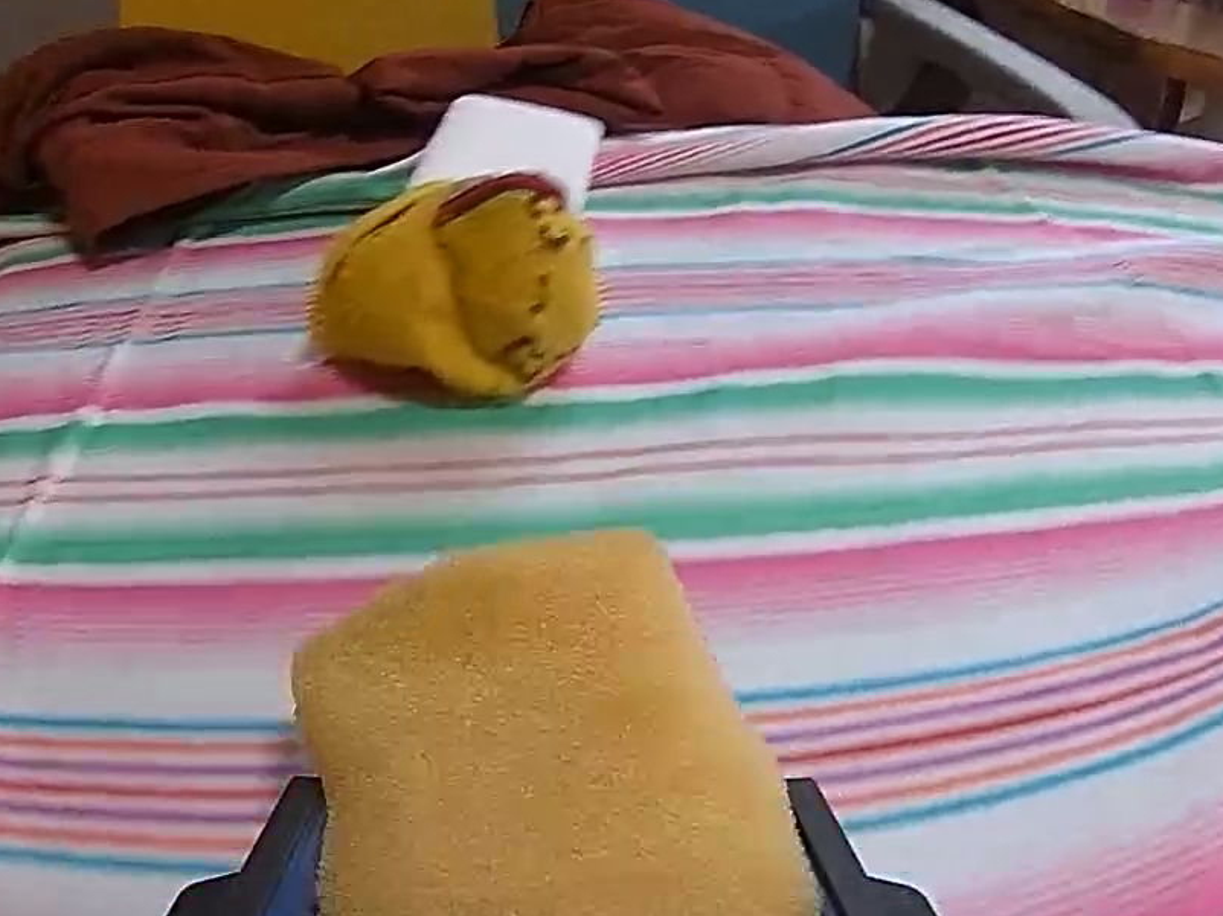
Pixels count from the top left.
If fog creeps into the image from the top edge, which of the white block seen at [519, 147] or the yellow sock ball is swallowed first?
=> the white block
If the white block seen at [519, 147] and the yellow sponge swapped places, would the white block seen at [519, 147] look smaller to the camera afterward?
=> no
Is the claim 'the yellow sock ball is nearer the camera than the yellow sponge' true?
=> no
